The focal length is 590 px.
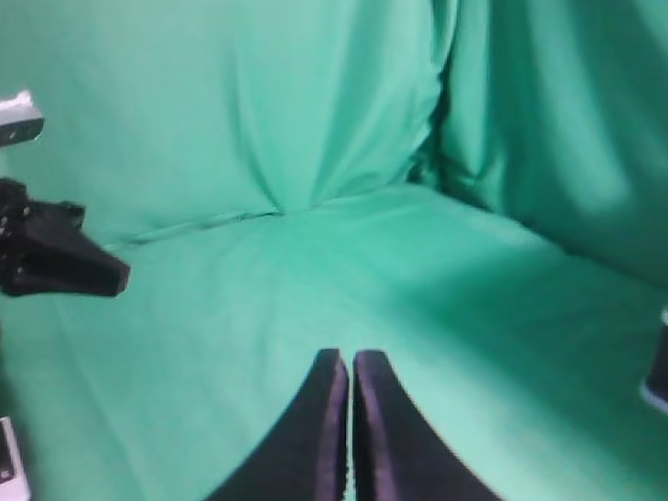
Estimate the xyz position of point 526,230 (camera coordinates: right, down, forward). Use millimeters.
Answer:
(326, -35, 990)

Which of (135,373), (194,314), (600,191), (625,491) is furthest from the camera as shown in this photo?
(600,191)

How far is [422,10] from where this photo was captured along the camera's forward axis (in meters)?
0.965

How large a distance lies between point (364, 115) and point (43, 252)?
0.729m

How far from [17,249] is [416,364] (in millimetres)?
433

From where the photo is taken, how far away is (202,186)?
0.936 m

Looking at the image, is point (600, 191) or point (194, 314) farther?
point (600, 191)

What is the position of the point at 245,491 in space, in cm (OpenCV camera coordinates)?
(-1.0, 2.8, 7.2)

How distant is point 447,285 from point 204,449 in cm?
40.8

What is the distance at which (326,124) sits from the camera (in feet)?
3.244

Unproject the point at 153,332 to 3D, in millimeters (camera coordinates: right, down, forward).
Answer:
(-216, 97, 722)

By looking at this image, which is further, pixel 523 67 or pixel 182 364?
pixel 523 67

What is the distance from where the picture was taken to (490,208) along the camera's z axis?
3.447 feet

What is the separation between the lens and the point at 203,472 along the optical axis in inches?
21.11

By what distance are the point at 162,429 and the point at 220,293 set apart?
0.803ft

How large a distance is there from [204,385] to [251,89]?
0.467 metres

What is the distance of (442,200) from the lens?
43.52 inches

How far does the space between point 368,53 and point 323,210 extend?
283 mm

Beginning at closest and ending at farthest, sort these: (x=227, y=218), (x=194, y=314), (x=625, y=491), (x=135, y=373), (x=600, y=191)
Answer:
(x=625, y=491) → (x=135, y=373) → (x=194, y=314) → (x=600, y=191) → (x=227, y=218)

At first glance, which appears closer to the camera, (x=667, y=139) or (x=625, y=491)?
(x=625, y=491)

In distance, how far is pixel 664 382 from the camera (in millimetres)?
604

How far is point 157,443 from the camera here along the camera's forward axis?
567 millimetres

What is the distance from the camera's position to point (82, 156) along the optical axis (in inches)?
32.28
